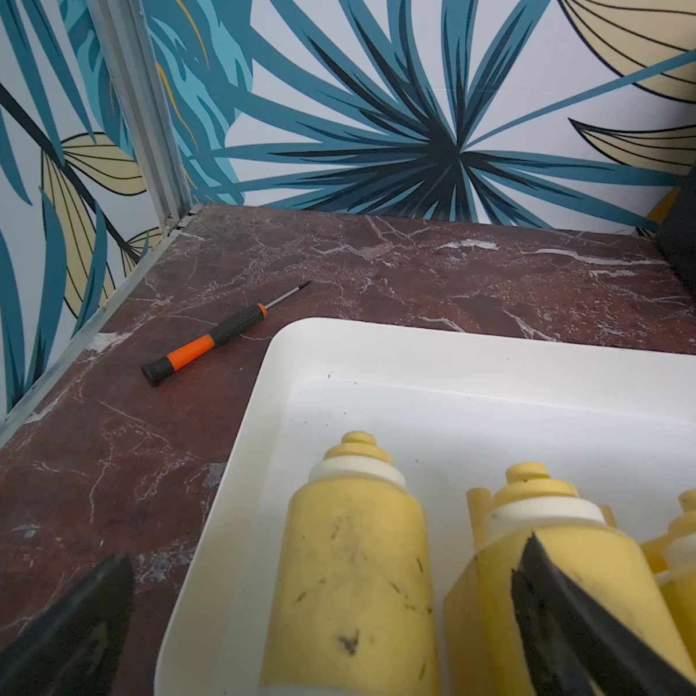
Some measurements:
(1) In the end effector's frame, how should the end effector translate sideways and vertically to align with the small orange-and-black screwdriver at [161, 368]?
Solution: 10.5 cm left and 4.0 cm down
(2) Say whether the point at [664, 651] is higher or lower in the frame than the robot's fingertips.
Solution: lower
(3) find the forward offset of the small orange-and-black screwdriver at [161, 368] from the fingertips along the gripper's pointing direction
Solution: 16.1 cm
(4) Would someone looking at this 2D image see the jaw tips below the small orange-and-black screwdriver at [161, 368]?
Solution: yes
